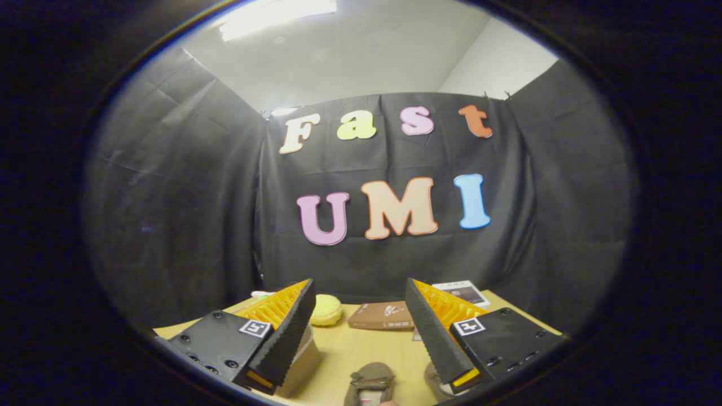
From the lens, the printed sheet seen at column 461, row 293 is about 20 inches away.
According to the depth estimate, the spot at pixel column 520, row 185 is 29 inches from the camera.
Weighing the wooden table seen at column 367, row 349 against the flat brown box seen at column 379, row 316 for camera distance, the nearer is the wooden table.
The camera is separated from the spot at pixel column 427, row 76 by 57 inches.
